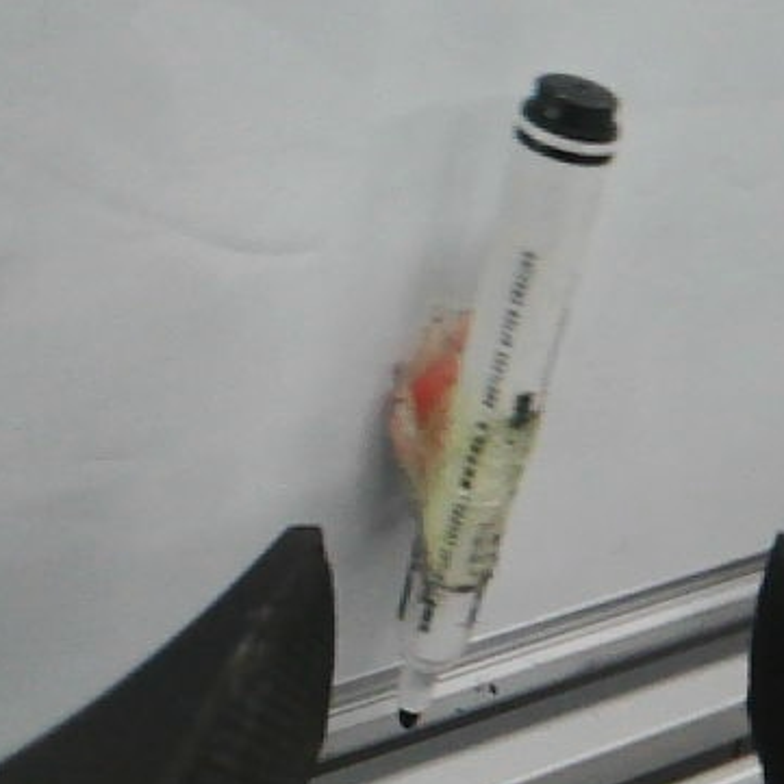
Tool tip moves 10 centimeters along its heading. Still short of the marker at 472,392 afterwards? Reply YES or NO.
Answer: NO
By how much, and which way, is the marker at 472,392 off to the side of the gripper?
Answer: That's 0.01 meters to the left.
